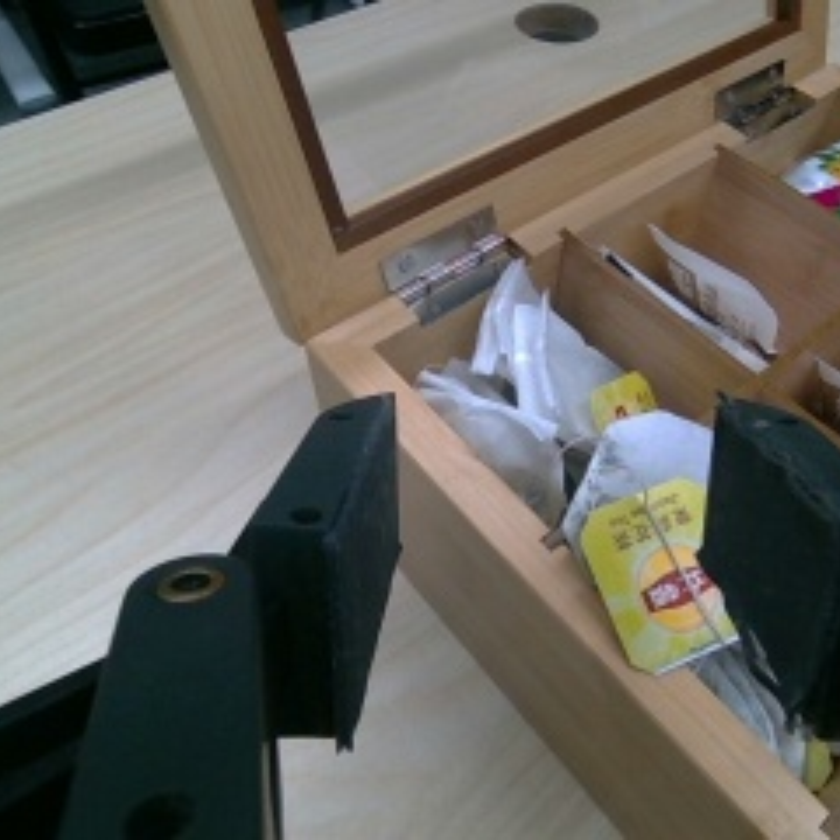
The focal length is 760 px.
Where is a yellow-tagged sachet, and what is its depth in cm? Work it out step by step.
Pixel: (645, 530)
Edge pixels: (634, 497), (696, 653)
Apparent size = √((696 - 634)² + (653 - 497)²) = 168 px
Physical size ≈ 3.2 cm
Depth = focal length · physical size / apparent size = 760 · 3.2 / 168 = 14.5 cm
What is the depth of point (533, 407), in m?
0.180
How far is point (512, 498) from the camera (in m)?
0.165
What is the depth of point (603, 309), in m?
0.218
